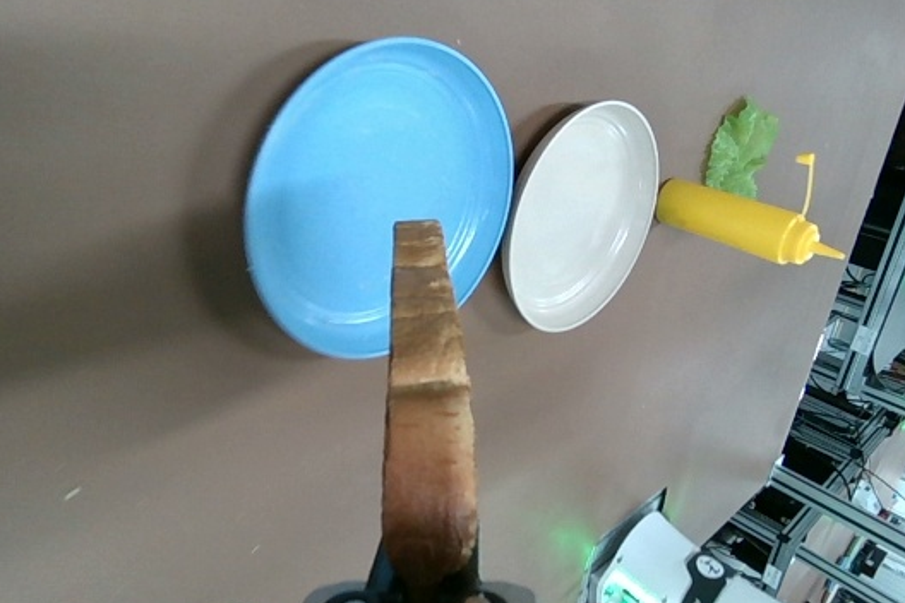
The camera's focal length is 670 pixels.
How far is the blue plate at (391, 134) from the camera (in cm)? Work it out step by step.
Actual size ~ 20.2 cm
Edges: (378, 41), (378, 355)
Size in pixels = 355 - 41 = 314 px
Depth = focal length * actual size / size in pixels = 670 * 20.2 / 314 = 43.1 cm
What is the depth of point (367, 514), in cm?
54.2
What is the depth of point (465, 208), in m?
0.475
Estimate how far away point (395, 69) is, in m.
0.392
